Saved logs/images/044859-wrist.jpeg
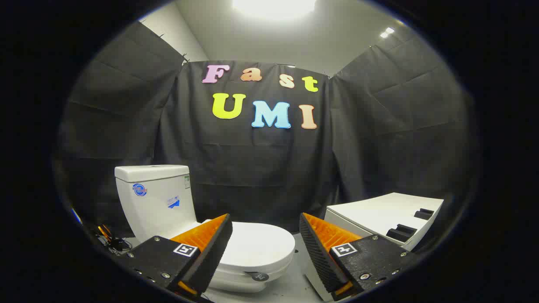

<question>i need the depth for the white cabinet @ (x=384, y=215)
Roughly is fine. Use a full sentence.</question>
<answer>Looking through the camera, the white cabinet @ (x=384, y=215) is about 0.3 metres away.</answer>
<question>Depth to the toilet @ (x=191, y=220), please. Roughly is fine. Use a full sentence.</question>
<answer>From the lens, the toilet @ (x=191, y=220) is about 0.5 metres away.</answer>
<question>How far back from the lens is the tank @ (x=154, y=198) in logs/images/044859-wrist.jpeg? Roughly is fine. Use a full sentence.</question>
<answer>From the lens, the tank @ (x=154, y=198) in logs/images/044859-wrist.jpeg is about 0.3 metres away.</answer>
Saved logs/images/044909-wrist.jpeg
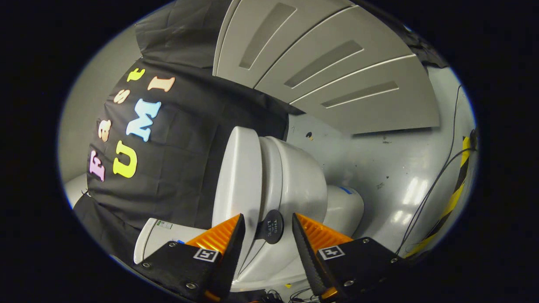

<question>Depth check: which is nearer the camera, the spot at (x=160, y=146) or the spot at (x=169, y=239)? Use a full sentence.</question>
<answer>The spot at (x=160, y=146) and the spot at (x=169, y=239) differ in depth, and the closer of them is the spot at (x=169, y=239).</answer>
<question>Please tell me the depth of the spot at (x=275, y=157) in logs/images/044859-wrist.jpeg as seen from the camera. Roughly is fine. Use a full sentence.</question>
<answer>The spot at (x=275, y=157) in logs/images/044859-wrist.jpeg has a depth from the camera of 1.2 metres.</answer>
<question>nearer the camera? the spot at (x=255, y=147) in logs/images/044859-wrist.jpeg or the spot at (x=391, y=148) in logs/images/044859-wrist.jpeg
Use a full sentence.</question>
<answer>In the depth comparison of the spot at (x=255, y=147) in logs/images/044859-wrist.jpeg and the spot at (x=391, y=148) in logs/images/044859-wrist.jpeg, the closer one is the spot at (x=391, y=148) in logs/images/044859-wrist.jpeg.</answer>
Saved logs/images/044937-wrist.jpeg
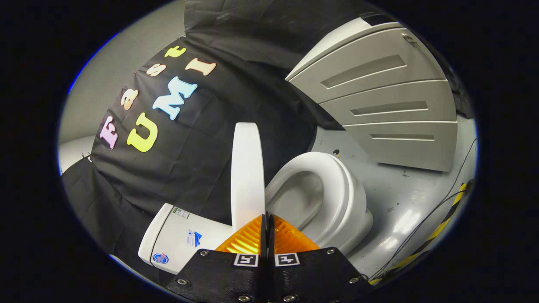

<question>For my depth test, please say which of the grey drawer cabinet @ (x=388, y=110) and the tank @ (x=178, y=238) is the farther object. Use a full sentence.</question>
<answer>Ranking the grey drawer cabinet @ (x=388, y=110) and the tank @ (x=178, y=238) by depth, the farther comes out as the tank.</answer>
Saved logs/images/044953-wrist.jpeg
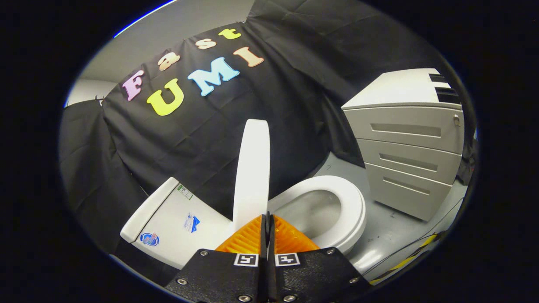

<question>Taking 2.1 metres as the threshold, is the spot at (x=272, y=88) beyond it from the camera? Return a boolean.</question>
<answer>false</answer>
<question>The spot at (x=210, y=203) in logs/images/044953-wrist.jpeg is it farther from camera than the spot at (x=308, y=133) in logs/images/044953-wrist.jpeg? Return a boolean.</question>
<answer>false</answer>
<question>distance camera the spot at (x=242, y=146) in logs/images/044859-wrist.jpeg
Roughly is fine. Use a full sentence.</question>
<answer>Judging by eye, the spot at (x=242, y=146) in logs/images/044859-wrist.jpeg is 1.2 metres from the camera.</answer>
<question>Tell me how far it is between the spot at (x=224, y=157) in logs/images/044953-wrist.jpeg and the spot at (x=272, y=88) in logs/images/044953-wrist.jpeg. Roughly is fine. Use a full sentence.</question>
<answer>The vector from the spot at (x=224, y=157) in logs/images/044953-wrist.jpeg to the spot at (x=272, y=88) in logs/images/044953-wrist.jpeg has a length of 0.7 metres.</answer>
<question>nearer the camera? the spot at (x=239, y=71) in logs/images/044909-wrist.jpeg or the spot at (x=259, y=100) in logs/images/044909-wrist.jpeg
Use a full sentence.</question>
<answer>From the camera's viewpoint, the closer of the spot at (x=239, y=71) in logs/images/044909-wrist.jpeg and the spot at (x=259, y=100) in logs/images/044909-wrist.jpeg is the spot at (x=239, y=71) in logs/images/044909-wrist.jpeg.</answer>
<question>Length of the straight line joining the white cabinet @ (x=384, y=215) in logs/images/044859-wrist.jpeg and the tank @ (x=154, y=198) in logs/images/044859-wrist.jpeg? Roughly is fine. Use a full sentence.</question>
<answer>The vector from the white cabinet @ (x=384, y=215) in logs/images/044859-wrist.jpeg to the tank @ (x=154, y=198) in logs/images/044859-wrist.jpeg has a length of 0.7 metres.</answer>
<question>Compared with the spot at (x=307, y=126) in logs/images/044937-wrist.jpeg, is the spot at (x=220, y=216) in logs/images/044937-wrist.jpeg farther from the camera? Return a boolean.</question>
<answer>false</answer>
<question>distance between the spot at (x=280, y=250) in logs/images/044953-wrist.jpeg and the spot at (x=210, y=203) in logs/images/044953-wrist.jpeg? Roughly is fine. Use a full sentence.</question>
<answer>As the crow flies, the spot at (x=280, y=250) in logs/images/044953-wrist.jpeg to the spot at (x=210, y=203) in logs/images/044953-wrist.jpeg is 1.1 metres.</answer>
